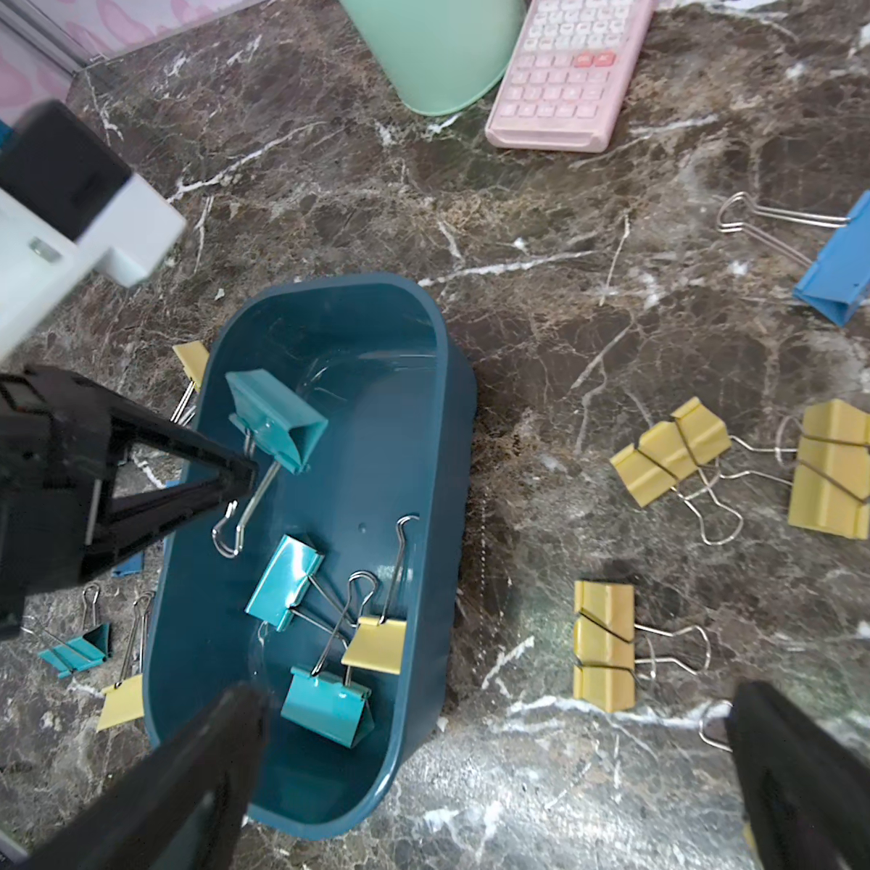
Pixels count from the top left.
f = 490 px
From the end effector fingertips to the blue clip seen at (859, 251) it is 24 centimeters.
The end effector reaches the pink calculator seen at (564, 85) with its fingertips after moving 4 centimeters to the right, 13 centimeters up and 29 centimeters forward.
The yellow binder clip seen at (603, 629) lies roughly 14 centimeters from the fingertips.
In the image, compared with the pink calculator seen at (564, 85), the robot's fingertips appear lower.
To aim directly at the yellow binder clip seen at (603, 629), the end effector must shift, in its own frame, down.
